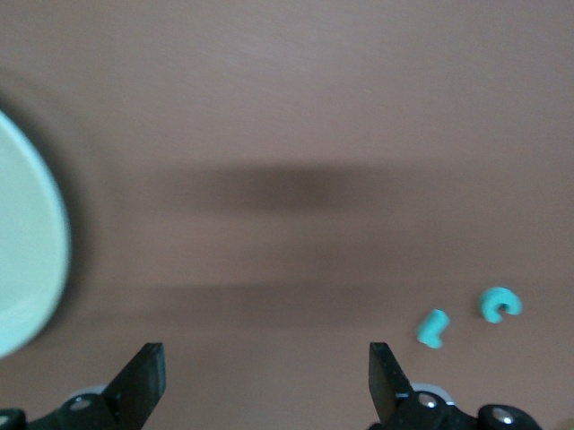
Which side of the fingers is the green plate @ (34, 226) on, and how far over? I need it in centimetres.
15.4 cm left.

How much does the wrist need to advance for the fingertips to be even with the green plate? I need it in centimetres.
Roughly 6.1 cm.

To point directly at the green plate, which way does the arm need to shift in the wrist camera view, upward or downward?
Up.

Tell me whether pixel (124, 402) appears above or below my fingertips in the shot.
Below.

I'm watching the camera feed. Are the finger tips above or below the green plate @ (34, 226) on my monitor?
Below.

